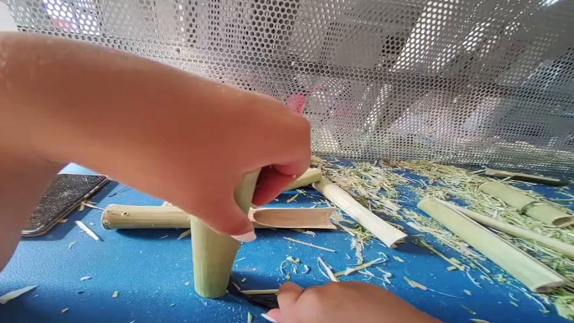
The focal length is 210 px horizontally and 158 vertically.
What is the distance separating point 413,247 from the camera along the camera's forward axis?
11.41 inches

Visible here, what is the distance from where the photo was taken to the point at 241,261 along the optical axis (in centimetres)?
20.3

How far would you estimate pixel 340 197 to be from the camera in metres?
0.354

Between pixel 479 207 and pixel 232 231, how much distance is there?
1.794ft

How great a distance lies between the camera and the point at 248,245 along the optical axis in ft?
0.751

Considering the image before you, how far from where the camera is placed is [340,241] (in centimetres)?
27.2

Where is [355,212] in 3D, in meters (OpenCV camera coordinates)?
(0.099, 0.101, 0.321)

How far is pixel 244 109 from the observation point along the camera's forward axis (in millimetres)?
71

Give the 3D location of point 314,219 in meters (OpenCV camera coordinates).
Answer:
(0.037, 0.108, 0.291)

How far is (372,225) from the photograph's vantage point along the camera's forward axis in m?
0.294

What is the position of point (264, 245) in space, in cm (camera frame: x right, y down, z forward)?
(-2.6, 13.2, 23.5)

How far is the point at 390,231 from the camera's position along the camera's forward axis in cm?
27.7

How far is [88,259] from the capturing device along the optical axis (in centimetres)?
16.7

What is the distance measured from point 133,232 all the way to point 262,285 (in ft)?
0.556
